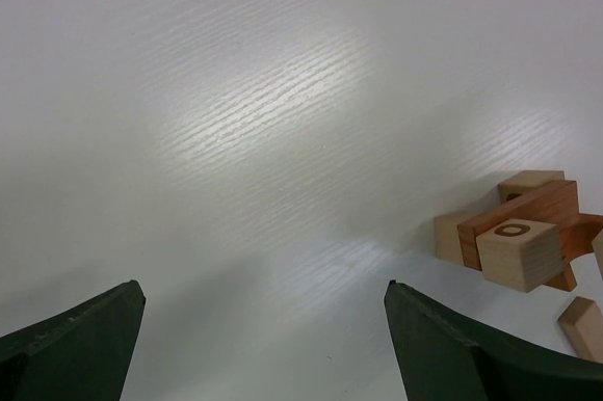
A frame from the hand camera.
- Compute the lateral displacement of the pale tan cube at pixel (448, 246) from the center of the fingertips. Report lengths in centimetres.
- 12.0 cm to the right
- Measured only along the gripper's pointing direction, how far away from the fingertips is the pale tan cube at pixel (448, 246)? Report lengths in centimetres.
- roughly 8.9 cm
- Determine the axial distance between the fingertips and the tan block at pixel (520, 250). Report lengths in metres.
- roughly 0.052 m
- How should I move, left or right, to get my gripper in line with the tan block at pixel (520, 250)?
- right
